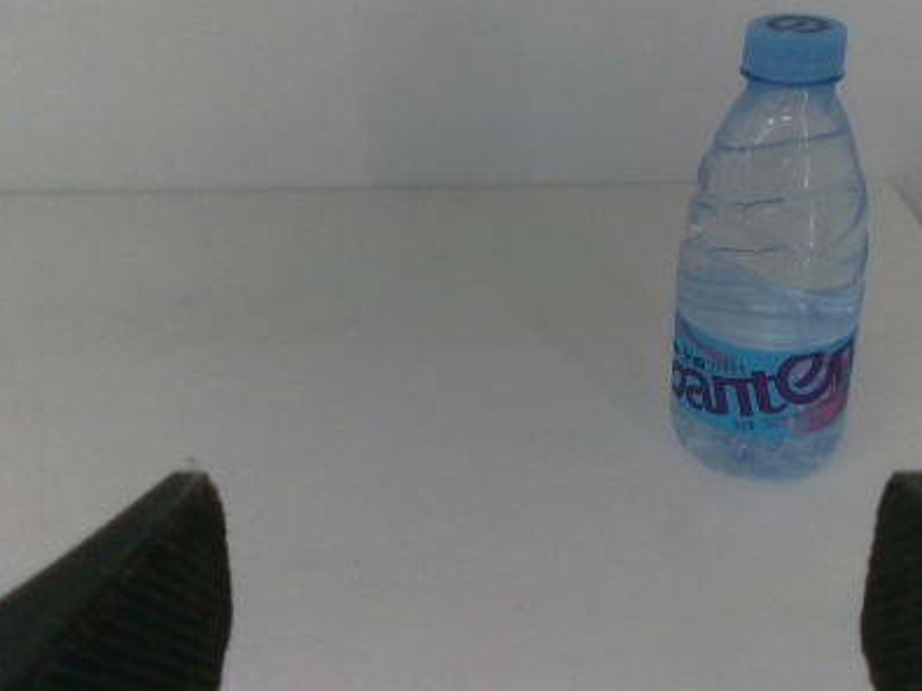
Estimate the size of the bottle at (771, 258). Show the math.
Physical span ≈ 16.7 cm
Edge pixels: (751, 477), (795, 14)
Apparent span = sqrt((795 - 751)^2 + (477 - 14)^2) = 465 px
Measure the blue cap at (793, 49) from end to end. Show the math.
Physical span ≈ 3.1 cm
Edge pixels: (743, 49), (843, 49)
Apparent span = 843 - 743 = 100 px
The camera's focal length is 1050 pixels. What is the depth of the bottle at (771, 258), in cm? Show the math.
Depth = focal length * physical span / apparent span = 1050 * 16.7 / 465 = 37.7 cm
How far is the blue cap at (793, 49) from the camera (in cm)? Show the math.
Depth = focal length * physical span / apparent span = 1050 * 3.1 / 100 = 32.5 cm
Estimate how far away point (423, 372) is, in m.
0.466
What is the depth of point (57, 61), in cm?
60.9
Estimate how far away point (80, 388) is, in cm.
46.2
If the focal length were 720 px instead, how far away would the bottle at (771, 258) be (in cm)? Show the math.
Depth = focal length * physical span / apparent span = 720 * 16.7 / 465 = 25.9 cm
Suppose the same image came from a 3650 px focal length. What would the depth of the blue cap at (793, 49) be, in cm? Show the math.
Depth = focal length * physical span / apparent span = 3650 * 3.1 / 100 = 113.2 cm
